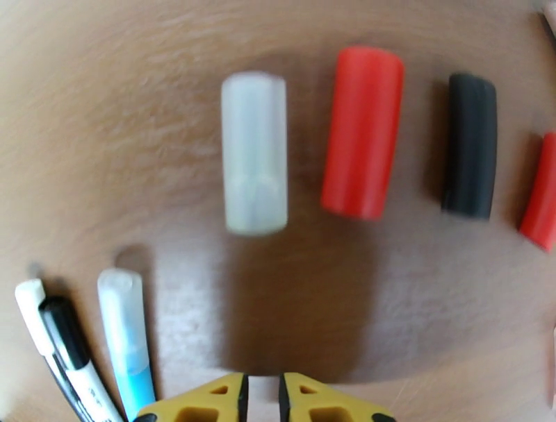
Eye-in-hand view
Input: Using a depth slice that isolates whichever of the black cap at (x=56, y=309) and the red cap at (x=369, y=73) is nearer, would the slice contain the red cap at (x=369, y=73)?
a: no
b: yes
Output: b
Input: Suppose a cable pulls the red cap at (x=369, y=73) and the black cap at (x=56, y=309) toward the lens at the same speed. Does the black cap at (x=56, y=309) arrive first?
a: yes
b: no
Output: b
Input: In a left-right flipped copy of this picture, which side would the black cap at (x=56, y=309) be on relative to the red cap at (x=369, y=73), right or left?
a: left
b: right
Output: b
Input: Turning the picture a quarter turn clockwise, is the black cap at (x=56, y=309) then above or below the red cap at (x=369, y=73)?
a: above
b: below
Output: a
